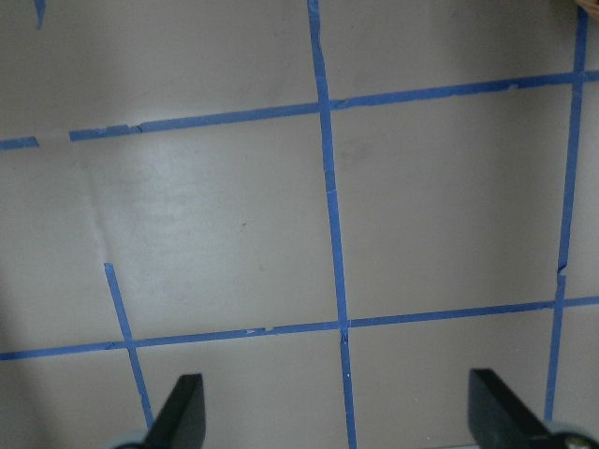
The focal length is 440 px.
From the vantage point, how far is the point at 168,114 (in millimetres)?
416

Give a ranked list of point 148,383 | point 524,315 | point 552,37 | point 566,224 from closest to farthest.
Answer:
point 552,37, point 566,224, point 524,315, point 148,383

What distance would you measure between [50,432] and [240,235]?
14.49 inches

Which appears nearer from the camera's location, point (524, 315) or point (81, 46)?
point (81, 46)

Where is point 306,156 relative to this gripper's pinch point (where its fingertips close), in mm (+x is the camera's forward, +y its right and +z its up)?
(268, -7, 124)

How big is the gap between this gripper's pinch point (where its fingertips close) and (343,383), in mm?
381

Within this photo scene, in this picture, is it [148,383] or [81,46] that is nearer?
[81,46]

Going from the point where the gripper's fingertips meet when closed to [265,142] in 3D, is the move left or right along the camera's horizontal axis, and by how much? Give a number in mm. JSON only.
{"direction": "left", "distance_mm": 47}

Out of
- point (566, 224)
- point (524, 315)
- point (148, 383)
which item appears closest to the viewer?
point (566, 224)

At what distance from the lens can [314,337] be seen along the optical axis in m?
0.495

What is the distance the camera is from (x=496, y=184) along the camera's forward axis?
436 mm

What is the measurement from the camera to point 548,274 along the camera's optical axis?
1.534 feet

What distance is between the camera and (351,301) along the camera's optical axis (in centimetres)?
48.0

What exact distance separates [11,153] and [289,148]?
0.276 meters

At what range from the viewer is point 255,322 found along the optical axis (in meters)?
0.490

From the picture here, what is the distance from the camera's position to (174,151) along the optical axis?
42.7cm

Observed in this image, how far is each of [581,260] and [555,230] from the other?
0.049 m

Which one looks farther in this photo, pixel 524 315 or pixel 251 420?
pixel 251 420

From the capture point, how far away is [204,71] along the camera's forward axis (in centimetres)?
40.3

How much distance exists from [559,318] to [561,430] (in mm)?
163

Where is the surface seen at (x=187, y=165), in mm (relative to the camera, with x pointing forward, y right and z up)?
(432, -113, 59)

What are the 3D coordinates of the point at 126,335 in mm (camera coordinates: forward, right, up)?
(497, -199, -127)

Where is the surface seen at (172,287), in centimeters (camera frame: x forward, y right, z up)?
(47.6, -14.1, -6.9)

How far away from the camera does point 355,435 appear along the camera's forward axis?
21.31 inches

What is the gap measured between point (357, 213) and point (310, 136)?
0.093 m

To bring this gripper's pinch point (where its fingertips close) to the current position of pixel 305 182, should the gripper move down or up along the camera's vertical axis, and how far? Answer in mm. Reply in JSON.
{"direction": "up", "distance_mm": 99}

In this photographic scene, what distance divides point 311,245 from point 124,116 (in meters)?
0.223
